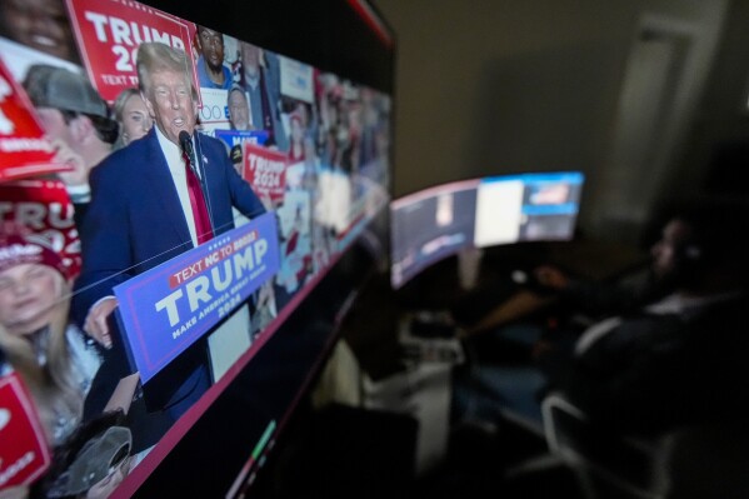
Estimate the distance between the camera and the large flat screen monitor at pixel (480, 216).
6.6ft
